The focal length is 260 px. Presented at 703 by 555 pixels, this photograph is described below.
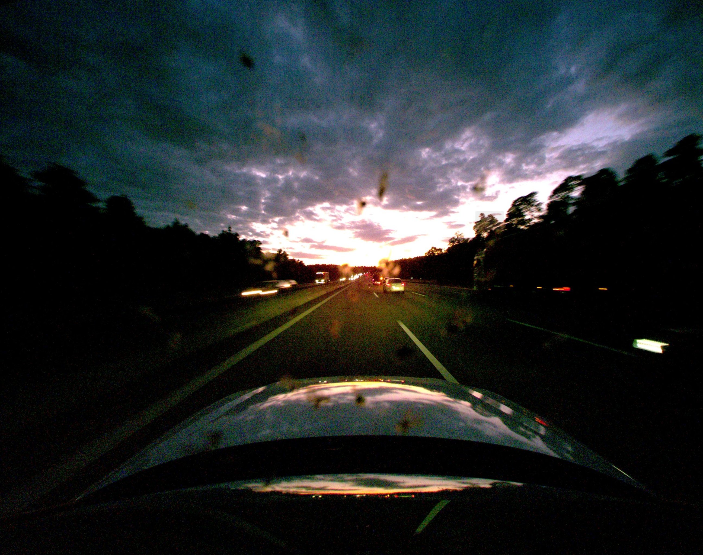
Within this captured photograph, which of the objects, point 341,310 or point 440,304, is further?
point 440,304

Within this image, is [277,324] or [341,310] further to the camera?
[341,310]

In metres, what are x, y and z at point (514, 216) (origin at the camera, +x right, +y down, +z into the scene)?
(40.17, -15.03, 66.77)

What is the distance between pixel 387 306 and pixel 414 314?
10.2 feet

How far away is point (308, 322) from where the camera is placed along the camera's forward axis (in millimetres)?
8916

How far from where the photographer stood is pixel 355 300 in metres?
17.2

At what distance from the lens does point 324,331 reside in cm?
760

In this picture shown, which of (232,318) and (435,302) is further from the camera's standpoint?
(435,302)

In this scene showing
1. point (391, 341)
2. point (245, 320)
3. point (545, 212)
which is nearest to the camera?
point (391, 341)

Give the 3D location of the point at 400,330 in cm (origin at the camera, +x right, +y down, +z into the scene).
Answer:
(126, 152, 744)

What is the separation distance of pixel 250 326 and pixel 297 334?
196 centimetres

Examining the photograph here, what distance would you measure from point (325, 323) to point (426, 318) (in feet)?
12.0

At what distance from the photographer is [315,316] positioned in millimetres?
10411

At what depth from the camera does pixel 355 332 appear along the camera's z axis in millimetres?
7241

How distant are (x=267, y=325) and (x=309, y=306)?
5.71 m

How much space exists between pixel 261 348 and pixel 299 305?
885 cm

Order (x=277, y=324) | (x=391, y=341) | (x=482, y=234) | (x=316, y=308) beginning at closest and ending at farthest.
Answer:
(x=391, y=341) → (x=277, y=324) → (x=316, y=308) → (x=482, y=234)

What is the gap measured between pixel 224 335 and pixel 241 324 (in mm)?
1111

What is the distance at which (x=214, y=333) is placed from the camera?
21.0 feet

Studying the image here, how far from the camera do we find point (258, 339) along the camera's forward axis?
6.57 m

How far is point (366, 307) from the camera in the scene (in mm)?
13445

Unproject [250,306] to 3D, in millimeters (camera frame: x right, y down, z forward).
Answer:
(-3504, 1006, 8670)

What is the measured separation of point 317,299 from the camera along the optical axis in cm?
1830
